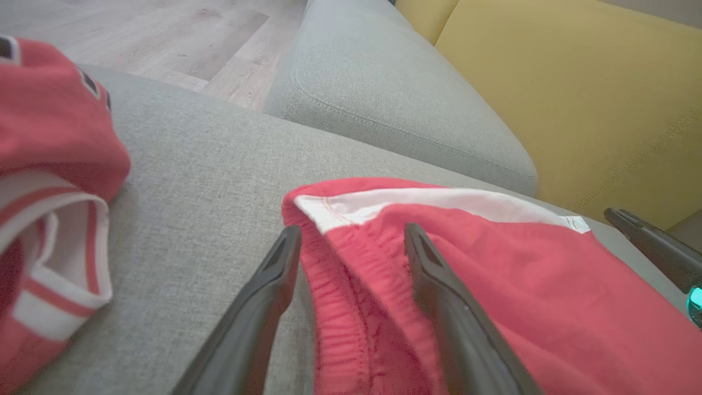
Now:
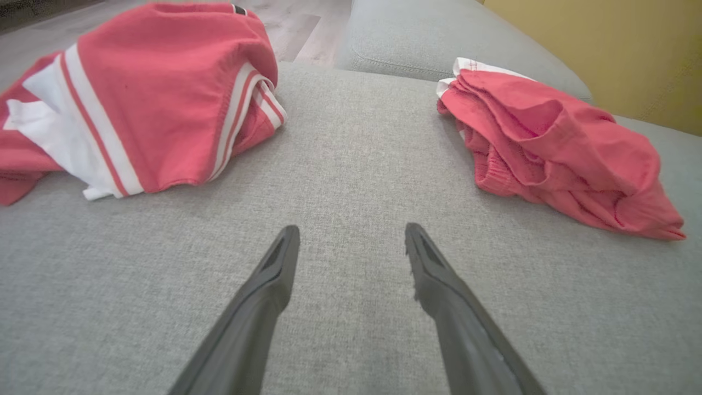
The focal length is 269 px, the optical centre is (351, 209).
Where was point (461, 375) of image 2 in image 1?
on the gripper
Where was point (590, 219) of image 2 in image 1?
out of view
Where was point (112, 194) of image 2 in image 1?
out of view
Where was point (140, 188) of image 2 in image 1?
out of view
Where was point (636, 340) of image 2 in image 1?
out of view
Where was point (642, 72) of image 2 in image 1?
[586, 160]
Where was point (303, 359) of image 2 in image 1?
out of view
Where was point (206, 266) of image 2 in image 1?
out of view
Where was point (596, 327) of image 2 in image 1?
out of view
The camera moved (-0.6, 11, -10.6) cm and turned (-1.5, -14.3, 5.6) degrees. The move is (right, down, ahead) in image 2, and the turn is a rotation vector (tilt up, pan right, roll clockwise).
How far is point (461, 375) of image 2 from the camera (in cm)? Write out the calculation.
Same point in image 1: it moves with the camera, so can't triangulate
Depth by eye ≈ 6.1 cm
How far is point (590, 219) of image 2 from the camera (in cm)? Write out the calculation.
Same point in image 1: out of view, so can't triangulate
Depth by eye ≈ 18.2 cm
